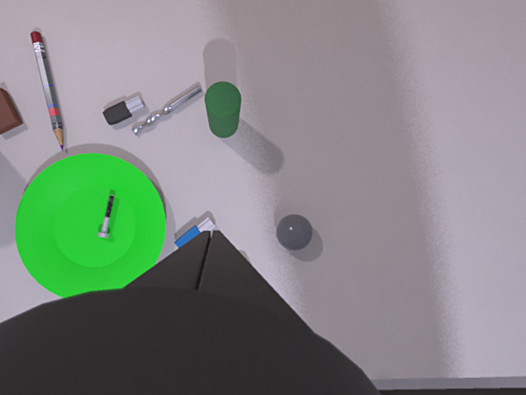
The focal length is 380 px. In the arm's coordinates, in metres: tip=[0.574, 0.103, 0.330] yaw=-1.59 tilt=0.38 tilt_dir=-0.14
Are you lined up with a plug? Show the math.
Plug: at (194, 231)
Spot straight below the gripper: (220, 227)
Gap right in the picture: about -0.025 m
Gap up in the picture: about -0.002 m
Picture right, in the arm's axes = (cos(yaw), sin(yaw)) = (cos(-1.59), sin(-1.59)) = (-0.019, -1.000)
Picture up, in the arm's axes = (-sin(yaw), cos(yaw)) = (1.000, -0.019)
Move = gap right * picture right + gap up * picture up = -0.025 * (-0.019, -1.000) + (-0.002) * (1.000, -0.019) = (-0.002, 0.025) m
New position = tip + move = (0.574, 0.103) + (-0.002, 0.025) = (0.572, 0.128) m
Length of the move = sqrt((-0.002)^2 + 0.025^2) = 0.025 m
Lined up (within 0.02 m)? 0.025 >= 0.02, so no
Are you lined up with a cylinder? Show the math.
Cylinder: at (223, 108)
Spot straight below the gripper: (220, 227)
Gap right in the picture: about 0.005 m
Gap up in the picture: about 0.100 m
Picture right, in the arm's axes = (cos(yaw), sin(yaw)) = (cos(-1.59), sin(-1.59)) = (-0.019, -1.000)
Picture up, in the arm's axes = (-sin(yaw), cos(yaw)) = (1.000, -0.019)
Move = gap right * picture right + gap up * picture up = 0.005 * (-0.019, -1.000) + 0.100 * (1.000, -0.019) = (0.100, -0.007) m
New position = tip + move = (0.574, 0.103) + (0.100, -0.007) = (0.674, 0.096) m
Length of the move = sqrt(0.100^2 + (-0.007)^2) = 0.100 m
Lined up (within 0.02 m)? 0.100 >= 0.02, so no
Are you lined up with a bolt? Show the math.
Bolt: at (106, 219)
Spot straight below the gripper: (220, 227)
Gap right in the picture: about -0.110 m
Gap up in the picture: about 0.011 m
Picture right, in the arm's axes = (cos(yaw), sin(yaw)) = (cos(-1.59), sin(-1.59)) = (-0.019, -1.000)
Picture up, in the arm's axes = (-sin(yaw), cos(yaw)) = (1.000, -0.019)
Move = gap right * picture right + gap up * picture up = -0.110 * (-0.019, -1.000) + 0.011 * (1.000, -0.019) = (0.013, 0.110) m
New position = tip + move = (0.574, 0.103) + (0.013, 0.110) = (0.587, 0.213) m
Length of the move = sqrt(0.013^2 + 0.110^2) = 0.111 m
Lined up (within 0.02 m)? 0.111 >= 0.02, so no
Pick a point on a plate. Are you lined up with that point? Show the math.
Plate: at (76, 219)
Spot straight below the gripper: (220, 227)
Gap right in the picture: about -0.142 m
Gap up in the picture: about 0.011 m
Picture right, in the arm's axes = (cos(yaw), sin(yaw)) = (cos(-1.59), sin(-1.59)) = (-0.019, -1.000)
Picture up, in the arm's axes = (-sin(yaw), cos(yaw)) = (1.000, -0.019)
Move = gap right * picture right + gap up * picture up = -0.142 * (-0.019, -1.000) + 0.011 * (1.000, -0.019) = (0.014, 0.142) m
New position = tip + move = (0.574, 0.103) + (0.014, 0.142) = (0.588, 0.245) m
Length of the move = sqrt(0.014^2 + 0.142^2) = 0.143 m
Lined up (within 0.02 m)? 0.143 >= 0.02, so no
